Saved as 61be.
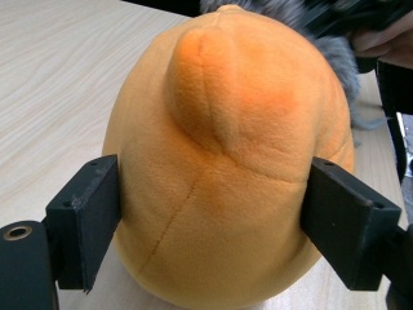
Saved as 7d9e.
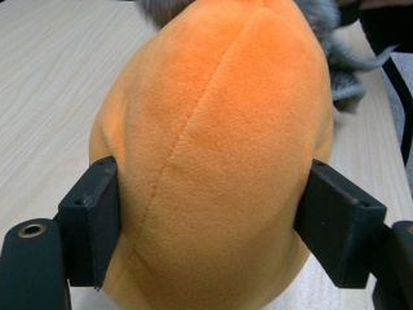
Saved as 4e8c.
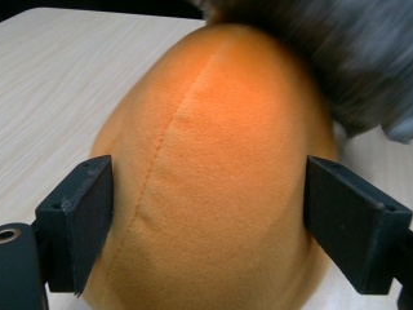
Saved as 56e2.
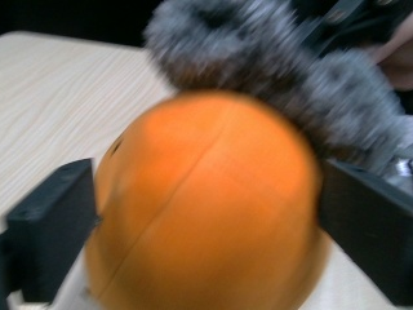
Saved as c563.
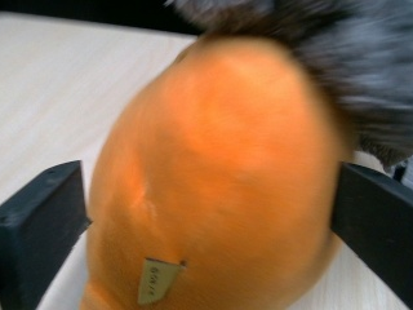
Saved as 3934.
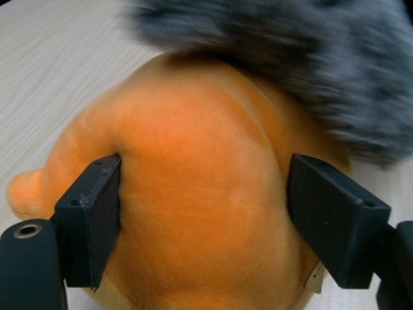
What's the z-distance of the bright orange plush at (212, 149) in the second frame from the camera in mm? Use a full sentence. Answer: The bright orange plush at (212, 149) in the second frame appears at a camera distance of 72 mm.
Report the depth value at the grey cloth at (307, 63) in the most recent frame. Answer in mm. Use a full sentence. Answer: Looking through the camera, the grey cloth at (307, 63) in the most recent frame is about 93 mm away.
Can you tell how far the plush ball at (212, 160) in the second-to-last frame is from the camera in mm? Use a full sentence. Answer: The plush ball at (212, 160) in the second-to-last frame sits 84 mm from the camera.
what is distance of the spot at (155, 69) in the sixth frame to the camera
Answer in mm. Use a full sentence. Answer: The spot at (155, 69) in the sixth frame is at a depth of 93 mm.
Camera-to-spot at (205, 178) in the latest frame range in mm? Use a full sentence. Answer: From where the picture was taken, the spot at (205, 178) in the latest frame is about 82 mm away.
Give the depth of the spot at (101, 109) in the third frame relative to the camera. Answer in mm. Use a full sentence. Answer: The spot at (101, 109) in the third frame sits 268 mm from the camera.
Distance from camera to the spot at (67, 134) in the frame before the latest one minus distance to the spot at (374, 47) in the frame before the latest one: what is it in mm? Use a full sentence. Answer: The extra depth of the spot at (67, 134) in the frame before the latest one over the spot at (374, 47) in the frame before the latest one is 157 mm.
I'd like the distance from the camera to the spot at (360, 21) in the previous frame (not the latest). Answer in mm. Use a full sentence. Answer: The image puts the spot at (360, 21) in the previous frame (not the latest) at a depth of 90 mm.
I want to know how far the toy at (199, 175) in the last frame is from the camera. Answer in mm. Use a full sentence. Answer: Measured from the camera, the toy at (199, 175) in the last frame is 82 mm away.
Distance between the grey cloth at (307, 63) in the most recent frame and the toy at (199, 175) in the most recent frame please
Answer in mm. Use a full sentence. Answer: A straight line from the grey cloth at (307, 63) in the most recent frame to the toy at (199, 175) in the most recent frame would be 51 mm long.
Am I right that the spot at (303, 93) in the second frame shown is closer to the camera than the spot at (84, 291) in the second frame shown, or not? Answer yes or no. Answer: Yes.
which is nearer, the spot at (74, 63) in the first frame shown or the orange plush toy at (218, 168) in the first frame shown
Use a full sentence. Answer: Out of the spot at (74, 63) in the first frame shown and the orange plush toy at (218, 168) in the first frame shown, closest to the camera is the orange plush toy at (218, 168) in the first frame shown.
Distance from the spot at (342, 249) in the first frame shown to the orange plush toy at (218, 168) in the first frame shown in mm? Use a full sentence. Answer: The estimated distance from the spot at (342, 249) in the first frame shown to the orange plush toy at (218, 168) in the first frame shown is 38 mm.
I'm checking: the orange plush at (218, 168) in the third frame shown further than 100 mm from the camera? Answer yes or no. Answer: No.
